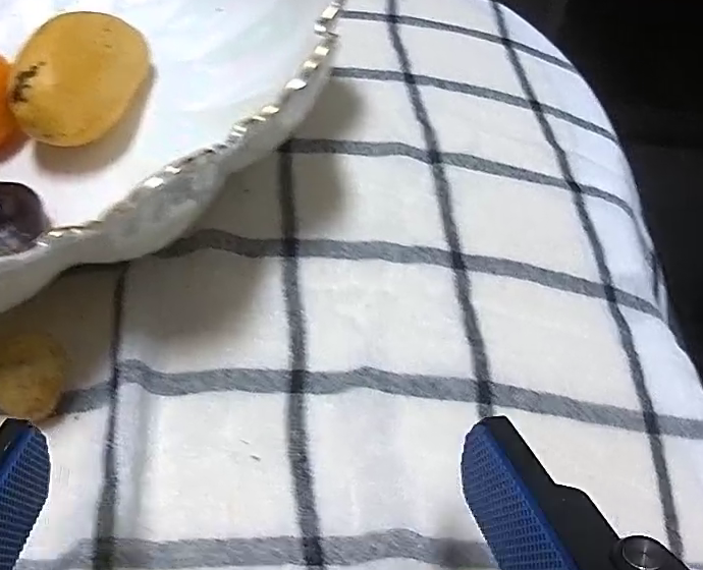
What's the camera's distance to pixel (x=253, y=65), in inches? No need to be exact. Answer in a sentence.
In camera coordinates, pixel (x=253, y=65) has a depth of 10 in.
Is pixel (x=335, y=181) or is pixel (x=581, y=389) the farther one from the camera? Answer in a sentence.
Of pixel (x=335, y=181) and pixel (x=581, y=389), the one sitting further away is pixel (x=335, y=181).
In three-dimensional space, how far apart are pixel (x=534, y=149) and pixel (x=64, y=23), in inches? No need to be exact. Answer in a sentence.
The distance of pixel (x=534, y=149) from pixel (x=64, y=23) is about 8 in.
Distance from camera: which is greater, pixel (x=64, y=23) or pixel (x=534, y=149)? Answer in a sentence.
Out of pixel (x=64, y=23) and pixel (x=534, y=149), the one further from the camera is pixel (x=534, y=149).
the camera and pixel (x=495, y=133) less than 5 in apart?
no
